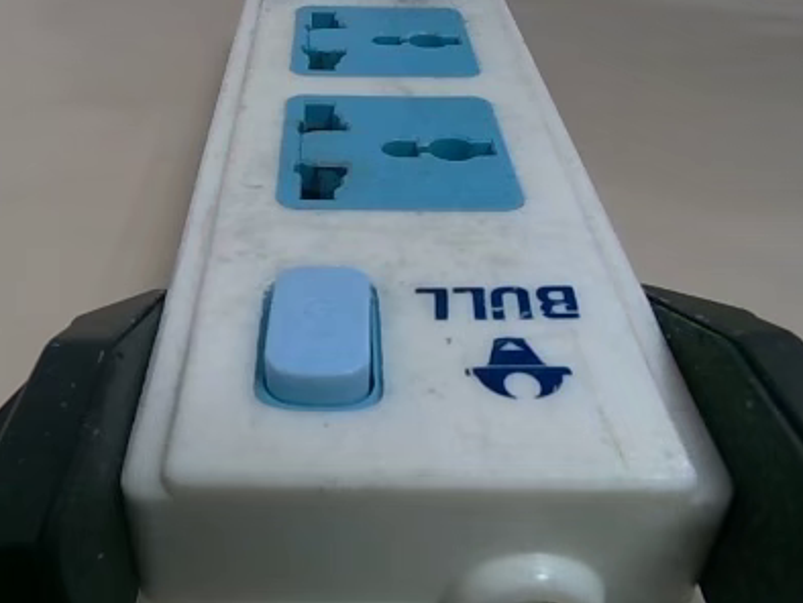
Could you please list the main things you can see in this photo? I can see a white power strip with blue sockets and a light blue switch, held between two dark gripper fingers.
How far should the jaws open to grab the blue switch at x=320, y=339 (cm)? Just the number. 1.2
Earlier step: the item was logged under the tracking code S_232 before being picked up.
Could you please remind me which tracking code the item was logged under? The item was logged under the tracking code S_232.
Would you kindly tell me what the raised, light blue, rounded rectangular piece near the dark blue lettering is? It is a power switch.
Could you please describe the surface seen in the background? The background is a plain, smooth-looking beige or greyish-brown surface.
